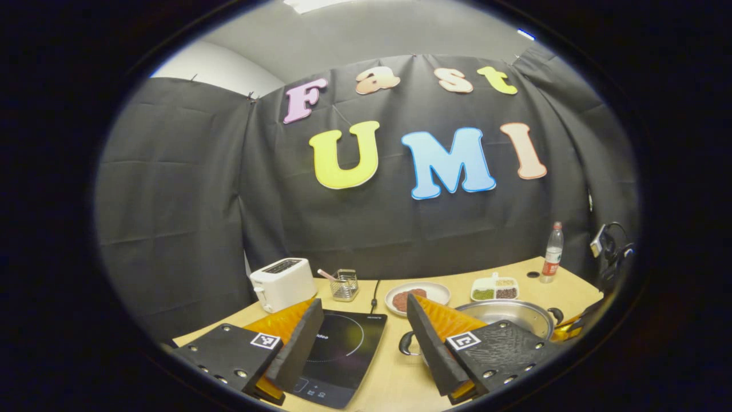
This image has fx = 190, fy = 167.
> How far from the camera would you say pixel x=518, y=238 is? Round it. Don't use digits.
Sixty centimetres.
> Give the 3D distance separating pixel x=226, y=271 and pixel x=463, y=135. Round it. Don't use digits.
One hundred forty-two centimetres.
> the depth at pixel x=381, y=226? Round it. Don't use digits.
Seventy-eight centimetres.
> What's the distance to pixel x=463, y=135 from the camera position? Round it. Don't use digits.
Sixty-seven centimetres.
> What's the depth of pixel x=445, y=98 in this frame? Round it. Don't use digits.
Sixty-eight centimetres.
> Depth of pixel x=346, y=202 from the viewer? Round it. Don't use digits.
Eighty-one centimetres.
